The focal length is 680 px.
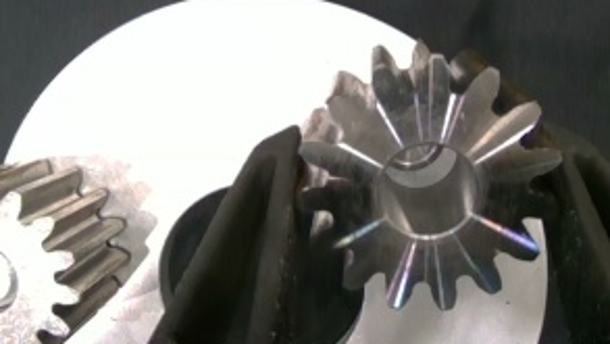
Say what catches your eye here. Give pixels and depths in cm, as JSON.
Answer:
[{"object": "larger gear", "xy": [423, 197], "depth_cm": 10.3}, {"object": "plate", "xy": [130, 76], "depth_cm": 15.8}]

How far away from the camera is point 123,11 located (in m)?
0.17

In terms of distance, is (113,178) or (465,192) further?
(113,178)

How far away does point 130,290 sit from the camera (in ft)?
0.56

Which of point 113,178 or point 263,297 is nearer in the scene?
point 263,297

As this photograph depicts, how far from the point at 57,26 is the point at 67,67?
16 mm

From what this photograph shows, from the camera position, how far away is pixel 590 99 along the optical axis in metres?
0.15

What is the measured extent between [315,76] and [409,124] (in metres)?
0.05

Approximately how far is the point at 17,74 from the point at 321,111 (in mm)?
97

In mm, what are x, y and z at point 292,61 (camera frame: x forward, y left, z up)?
(152, 3, 25)

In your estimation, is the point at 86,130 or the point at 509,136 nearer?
the point at 509,136

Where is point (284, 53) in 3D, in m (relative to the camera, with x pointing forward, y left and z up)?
(0.152, 0.004, 0.026)

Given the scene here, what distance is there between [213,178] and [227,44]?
3.1 centimetres

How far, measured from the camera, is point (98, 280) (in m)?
0.15

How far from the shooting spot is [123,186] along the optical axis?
6.47 inches

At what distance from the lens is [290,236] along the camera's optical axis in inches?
3.80

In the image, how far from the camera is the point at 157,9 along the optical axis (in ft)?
0.54

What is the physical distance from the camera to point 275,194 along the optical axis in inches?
3.95
